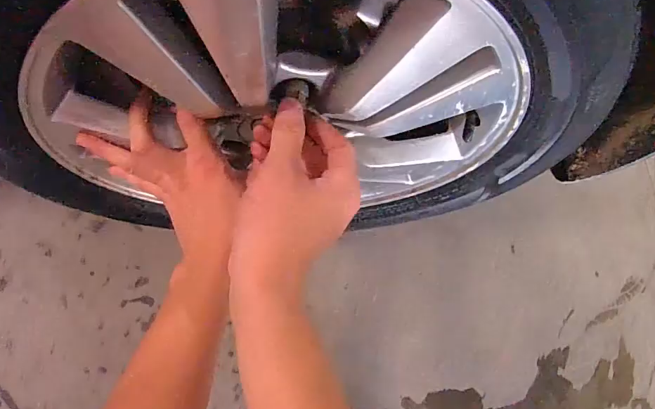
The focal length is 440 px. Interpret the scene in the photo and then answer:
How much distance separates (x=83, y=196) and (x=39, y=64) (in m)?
0.248

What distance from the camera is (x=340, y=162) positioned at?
0.318m

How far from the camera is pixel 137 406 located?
275 mm

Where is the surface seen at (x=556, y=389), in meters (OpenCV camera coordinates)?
(0.571, 0.410, 0.867)

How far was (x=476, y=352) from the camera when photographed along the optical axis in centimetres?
80.6

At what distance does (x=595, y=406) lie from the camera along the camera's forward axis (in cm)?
89.9

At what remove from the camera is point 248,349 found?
0.889ft

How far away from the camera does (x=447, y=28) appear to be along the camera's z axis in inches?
9.64

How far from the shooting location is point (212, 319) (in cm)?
32.4

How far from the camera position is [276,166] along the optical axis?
279 millimetres

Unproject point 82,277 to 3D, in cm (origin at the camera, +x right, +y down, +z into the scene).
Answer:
(-37.7, 11.1, 59.0)

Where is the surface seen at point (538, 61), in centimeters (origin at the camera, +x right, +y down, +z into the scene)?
(19.2, -12.7, 33.7)

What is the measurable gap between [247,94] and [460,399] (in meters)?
0.729

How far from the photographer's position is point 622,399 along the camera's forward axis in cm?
95.1
